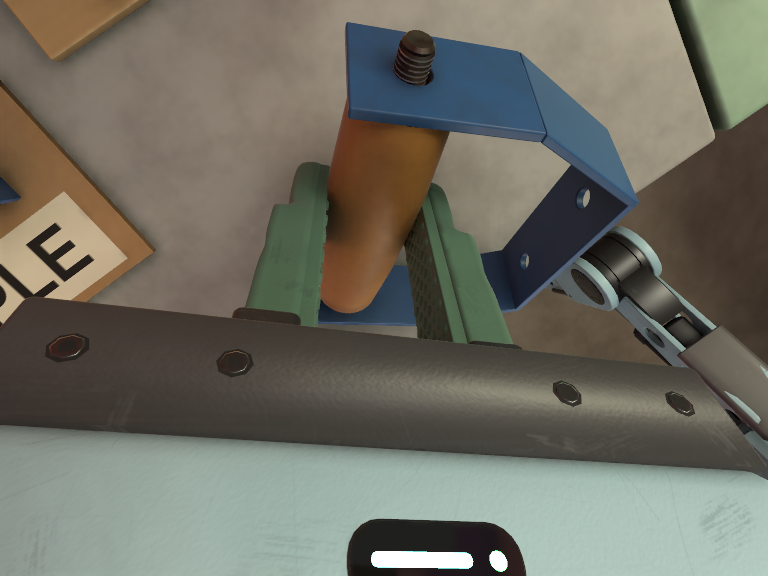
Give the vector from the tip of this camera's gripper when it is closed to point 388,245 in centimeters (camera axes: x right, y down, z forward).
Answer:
(0.7, 1.8, -1.5)

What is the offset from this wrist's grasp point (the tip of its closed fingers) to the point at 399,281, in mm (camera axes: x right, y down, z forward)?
(13, 28, 49)

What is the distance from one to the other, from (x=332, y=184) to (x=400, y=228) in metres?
0.02

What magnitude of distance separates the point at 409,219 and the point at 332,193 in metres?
0.02

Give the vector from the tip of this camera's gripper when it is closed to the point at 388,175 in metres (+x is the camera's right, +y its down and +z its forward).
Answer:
(0.007, 0.003, -0.043)

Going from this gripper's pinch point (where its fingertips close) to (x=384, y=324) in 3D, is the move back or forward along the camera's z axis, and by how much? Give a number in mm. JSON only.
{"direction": "forward", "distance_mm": 39}

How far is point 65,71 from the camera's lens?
6.44 inches

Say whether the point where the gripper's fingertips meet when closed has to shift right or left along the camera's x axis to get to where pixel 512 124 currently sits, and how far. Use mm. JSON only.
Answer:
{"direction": "right", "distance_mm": 34}

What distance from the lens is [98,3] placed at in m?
0.15

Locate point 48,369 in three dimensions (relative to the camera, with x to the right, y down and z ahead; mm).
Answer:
(-41, 10, 53)

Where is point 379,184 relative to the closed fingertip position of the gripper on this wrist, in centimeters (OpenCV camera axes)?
(0.4, 0.5, -4.0)

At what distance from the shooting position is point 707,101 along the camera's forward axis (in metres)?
0.21

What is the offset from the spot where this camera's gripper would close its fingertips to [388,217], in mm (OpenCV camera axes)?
(7, 11, -29)

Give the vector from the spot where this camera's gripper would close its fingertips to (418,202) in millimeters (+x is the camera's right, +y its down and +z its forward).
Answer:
(15, 7, -28)

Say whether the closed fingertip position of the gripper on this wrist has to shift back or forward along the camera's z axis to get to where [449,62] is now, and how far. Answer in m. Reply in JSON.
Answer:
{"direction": "back", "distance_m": 0.047}

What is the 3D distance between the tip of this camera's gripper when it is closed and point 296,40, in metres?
0.08

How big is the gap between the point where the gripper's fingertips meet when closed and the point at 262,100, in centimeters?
6.9

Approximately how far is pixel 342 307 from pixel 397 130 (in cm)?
9.5

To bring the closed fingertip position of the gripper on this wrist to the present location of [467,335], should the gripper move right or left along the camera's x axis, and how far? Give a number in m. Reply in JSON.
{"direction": "right", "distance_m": 0.023}

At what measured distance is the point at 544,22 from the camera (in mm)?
182
